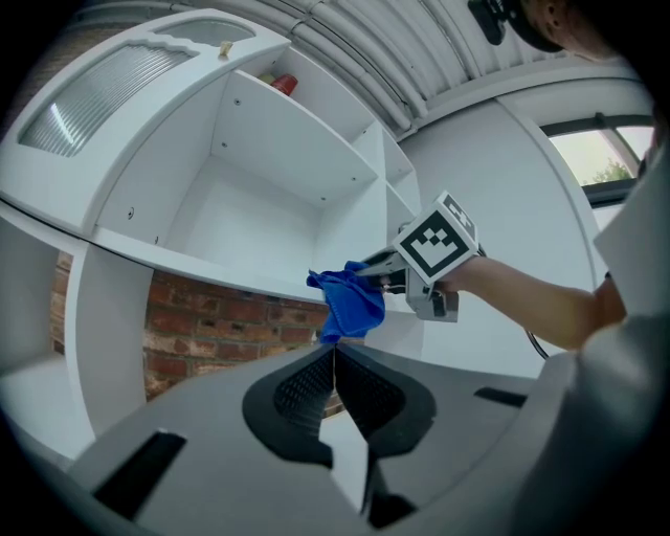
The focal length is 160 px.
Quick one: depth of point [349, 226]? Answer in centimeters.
40.8 centimeters
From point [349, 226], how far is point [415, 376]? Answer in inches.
15.0 inches
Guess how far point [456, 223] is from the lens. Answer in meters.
0.124 meters
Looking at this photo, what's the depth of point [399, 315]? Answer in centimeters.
55.7 centimeters
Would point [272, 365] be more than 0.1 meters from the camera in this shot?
No
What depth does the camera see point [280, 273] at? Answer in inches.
16.7 inches
